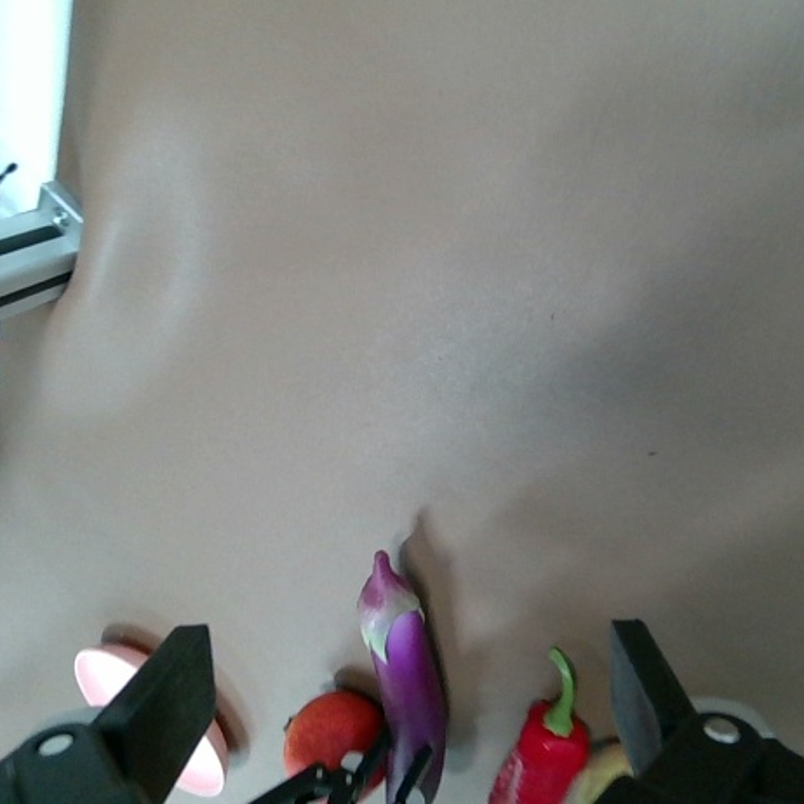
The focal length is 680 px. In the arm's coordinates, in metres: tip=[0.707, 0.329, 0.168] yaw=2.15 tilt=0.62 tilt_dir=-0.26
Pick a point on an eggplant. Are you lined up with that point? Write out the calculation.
Eggplant: pixel (392, 620)
Where the gripper would land if it went straight down: (607, 356)
Error right in the image ≈ -0.109 m
Error up in the image ≈ -0.195 m
Image right, in the arm's axes = (cos(yaw), sin(yaw)) = (cos(2.15), sin(2.15)) = (-0.547, 0.837)
Image up, in the arm's axes = (-sin(yaw), cos(yaw)) = (-0.837, -0.547)
Move = error right · image right + error up · image up = -0.109 · (-0.547, 0.837) + (-0.195) · (-0.837, -0.547) = (0.223, 0.015) m
Goal = tip + move = (0.707, 0.329) + (0.223, 0.015) = (0.930, 0.344) m
Length of the move = √(0.223² + 0.015²) = 0.224 m
Lined up (within 0.02 m)? 0.224 ≥ 0.02, so no
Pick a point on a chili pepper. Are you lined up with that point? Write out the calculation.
Chili pepper: pixel (547, 759)
Where the gripper would land if it went straight down: (607, 356)
Error right in the image ≈ -0.001 m
Error up in the image ≈ -0.249 m
Image right, in the arm's axes = (cos(yaw), sin(yaw)) = (cos(2.15), sin(2.15)) = (-0.547, 0.837)
Image up, in the arm's axes = (-sin(yaw), cos(yaw)) = (-0.837, -0.547)
Move = error right · image right + error up · image up = -0.001 · (-0.547, 0.837) + (-0.249) · (-0.837, -0.547) = (0.209, 0.135) m
Goal = tip + move = (0.707, 0.329) + (0.209, 0.135) = (0.916, 0.464) m
Length of the move = √(0.209² + 0.135²) = 0.249 m
Lined up (within 0.02 m)? 0.249 ≥ 0.02, so no
